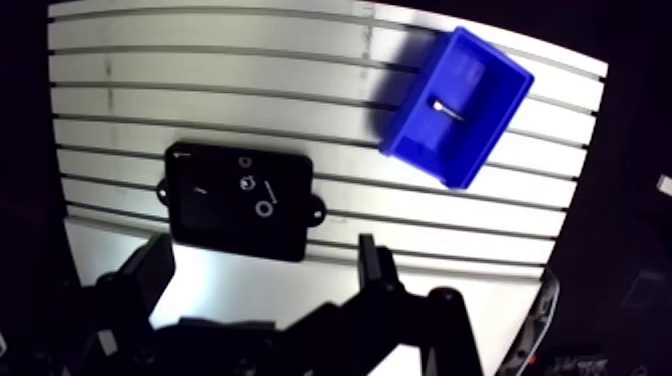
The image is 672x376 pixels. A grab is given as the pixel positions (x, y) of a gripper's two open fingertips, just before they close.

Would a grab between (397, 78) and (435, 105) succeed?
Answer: Yes

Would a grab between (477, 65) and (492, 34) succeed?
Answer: Yes

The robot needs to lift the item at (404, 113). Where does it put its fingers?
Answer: [[408, 76], [437, 86]]

